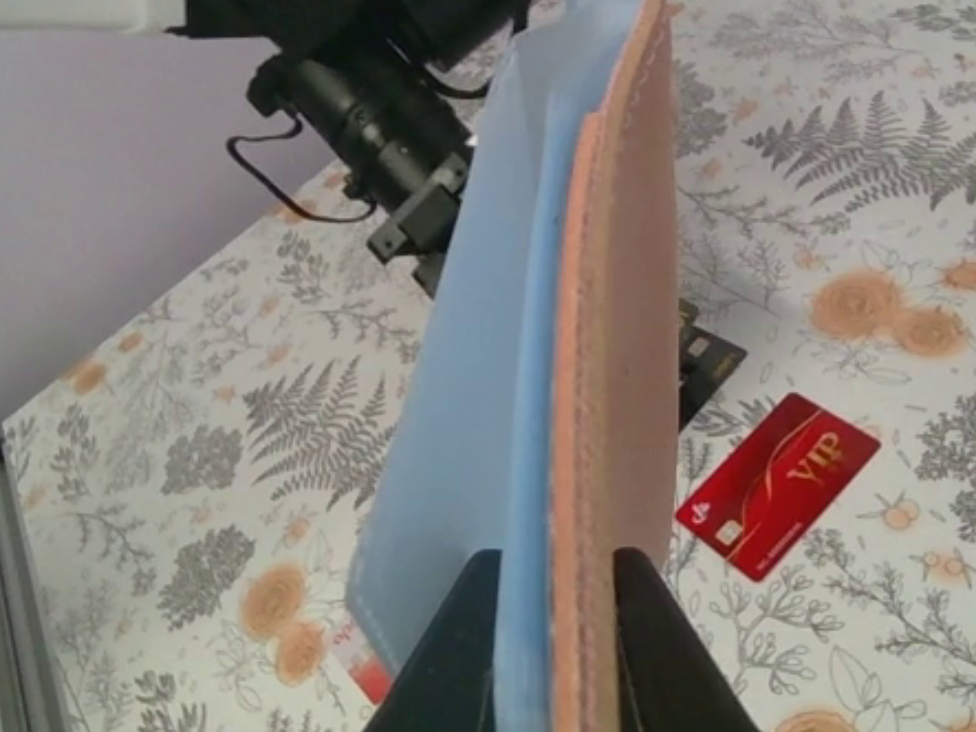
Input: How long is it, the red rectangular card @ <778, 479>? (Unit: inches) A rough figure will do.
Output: 3 inches
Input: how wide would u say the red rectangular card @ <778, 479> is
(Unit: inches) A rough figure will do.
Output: 2 inches
